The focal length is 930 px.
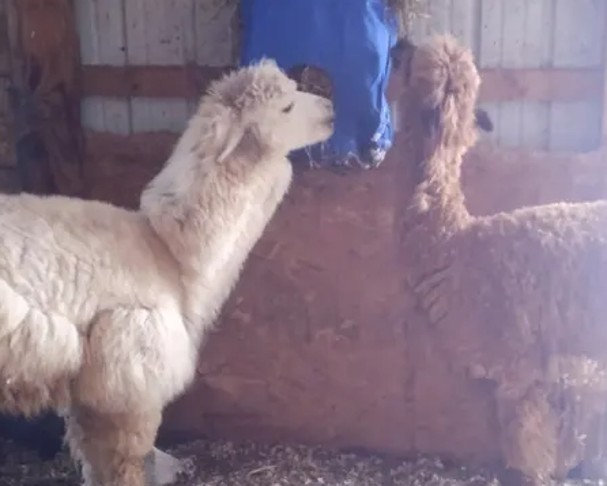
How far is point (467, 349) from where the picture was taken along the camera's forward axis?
2.97 m

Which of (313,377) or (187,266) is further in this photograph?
(313,377)

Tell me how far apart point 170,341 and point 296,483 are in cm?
84

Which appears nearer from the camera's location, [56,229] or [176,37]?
[56,229]

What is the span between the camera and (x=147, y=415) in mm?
2970

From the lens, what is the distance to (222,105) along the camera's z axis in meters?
2.92

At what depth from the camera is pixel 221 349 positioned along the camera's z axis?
367 cm

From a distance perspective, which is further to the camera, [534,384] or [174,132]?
[174,132]

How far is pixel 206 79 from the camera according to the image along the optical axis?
3446 mm

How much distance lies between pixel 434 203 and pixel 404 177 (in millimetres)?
128

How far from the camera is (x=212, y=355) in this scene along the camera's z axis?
12.1ft

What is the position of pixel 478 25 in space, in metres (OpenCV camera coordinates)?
(0.60, -0.75, 3.16)

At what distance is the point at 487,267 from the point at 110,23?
168cm

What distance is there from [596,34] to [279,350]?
1649 millimetres

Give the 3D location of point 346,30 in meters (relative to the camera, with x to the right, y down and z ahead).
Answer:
(0.14, -0.68, 2.97)

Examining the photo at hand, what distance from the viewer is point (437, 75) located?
2.77 meters

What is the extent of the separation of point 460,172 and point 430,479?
3.74 feet

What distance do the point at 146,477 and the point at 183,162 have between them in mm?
1189

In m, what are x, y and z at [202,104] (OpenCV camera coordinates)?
(-0.33, -0.45, 3.00)

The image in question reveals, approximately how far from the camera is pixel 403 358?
3.53 metres

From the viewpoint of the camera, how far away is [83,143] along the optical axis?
3566 millimetres
